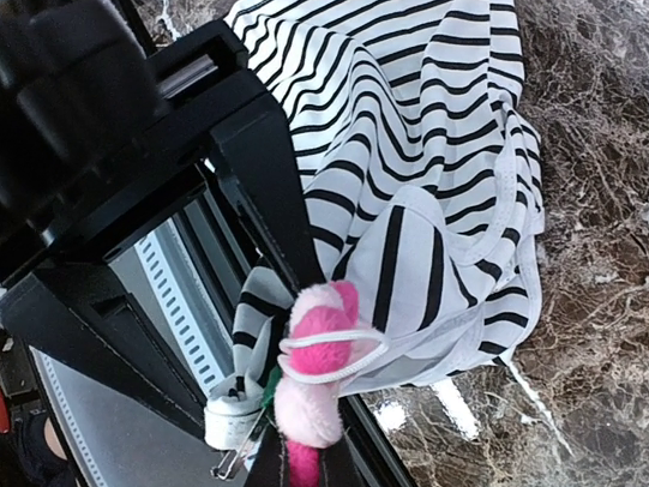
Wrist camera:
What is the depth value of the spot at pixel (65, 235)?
8.9 centimetres.
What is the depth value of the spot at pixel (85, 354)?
9.8 centimetres.
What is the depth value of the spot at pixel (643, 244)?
20.7 centimetres.
